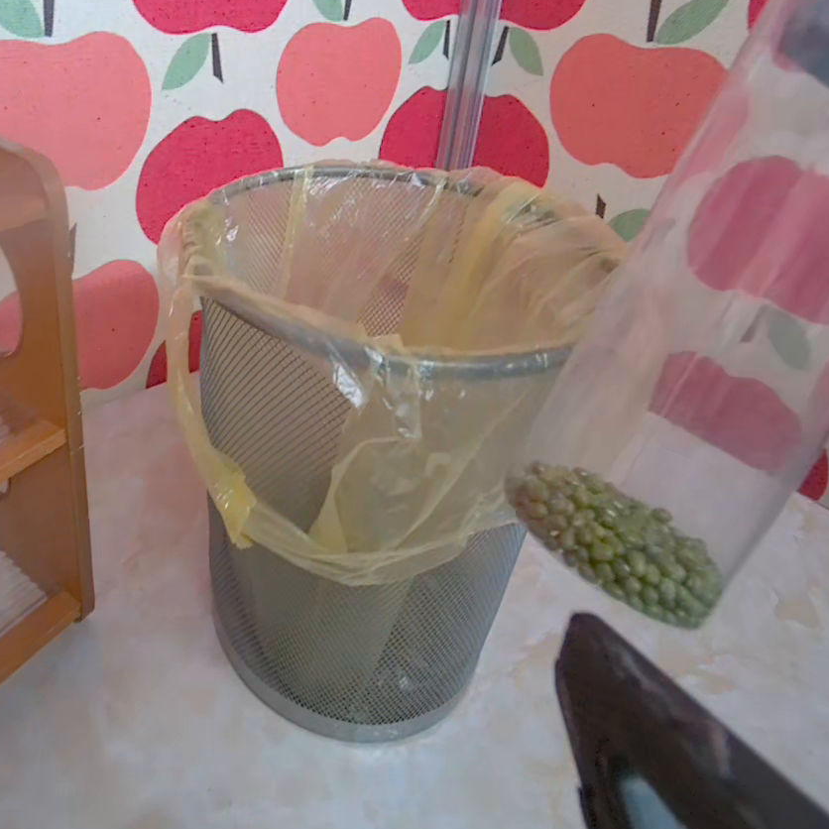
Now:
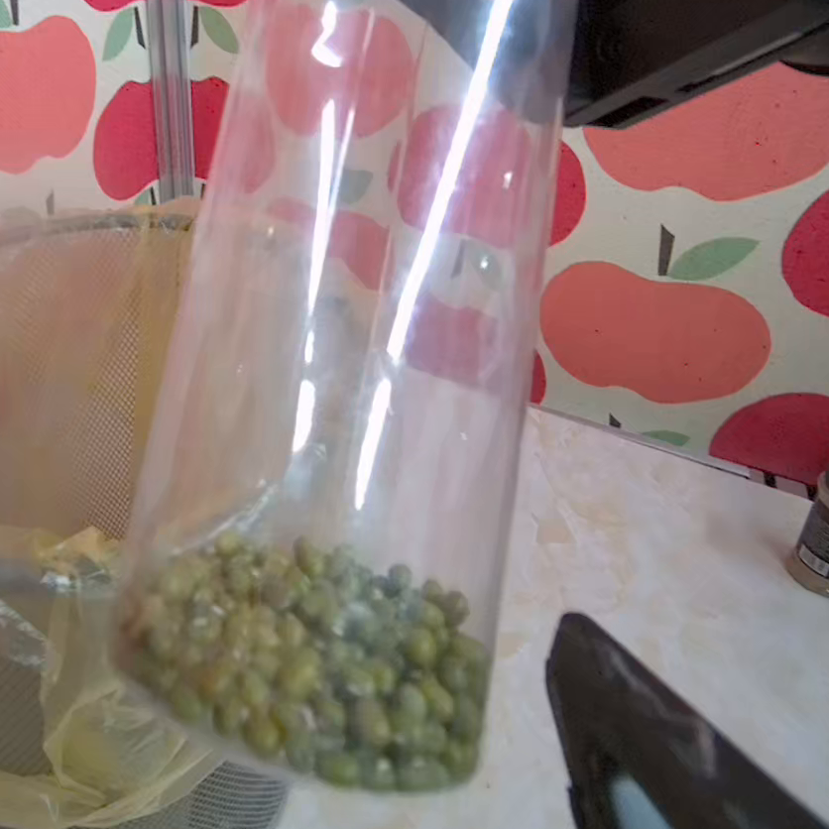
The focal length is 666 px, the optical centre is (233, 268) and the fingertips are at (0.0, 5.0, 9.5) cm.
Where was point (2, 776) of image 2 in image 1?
[273, 513]
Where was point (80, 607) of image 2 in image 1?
[384, 375]
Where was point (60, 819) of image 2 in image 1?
[310, 553]
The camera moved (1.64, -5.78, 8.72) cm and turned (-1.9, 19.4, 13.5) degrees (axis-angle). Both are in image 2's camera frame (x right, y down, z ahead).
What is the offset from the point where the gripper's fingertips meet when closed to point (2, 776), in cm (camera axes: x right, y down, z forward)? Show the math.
In image 1: (273, 513)
Lens distortion: small
With the camera's turn undone = (273, 513) rotated by (1.9, -19.4, -13.5) degrees = (101, 504)
Parallax in y = 504 − 776 = -272 px
Pixels from centre = 504 − 268 = 236 px
Depth = (focal length × move down − pixels from centre × move ahead) ÷ parallax = (666 × (-5.78) − 236 × 8.72) ÷ (-272) = (-3849.48 − 2057.92) ÷ (-272) = -5907.4 ÷ (-272) = 21.7 cm
Right of the camera ≈ -7.5 cm
Down from the camera ≈ 15.5 cm
From the fingertips = (right, down, depth) − fingertips = (-7.5, 15.5, 21.7) − (0.0, 5.0, 9.5) = (-7.5, 10.5, 12.2) cm
If I closed now, would that point be between the fingertips? no
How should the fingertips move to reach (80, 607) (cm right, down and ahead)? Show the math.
In image 1: (384, 375)
Lens distortion: small
With the camera's turn undone = (384, 375) rotated by (1.9, -19.4, -13.5) degrees = (175, 339)
Parallax in y = 339 − 607 = -268 px
Pixels from centre = 339 − 268 = 71 px
Depth = (focal length × move down − pixels from centre × move ahead) ÷ parallax = (666 × (-5.78) − 71 × 8.72) ÷ (-268) = (-3849.48 − 619.12) ÷ (-268) = -4468.6 ÷ (-268) = 16.7 cm
Right of the camera ≈ -3.8 cm
Down from the camera ≈ 8.0 cm
From the fingertips = (right, down, depth) − fingertips = (-3.8, 8.0, 16.7) − (0.0, 5.0, 9.5) = (-3.8, 3.0, 7.2) cm
If I closed now, would that point be between the fingertips? no
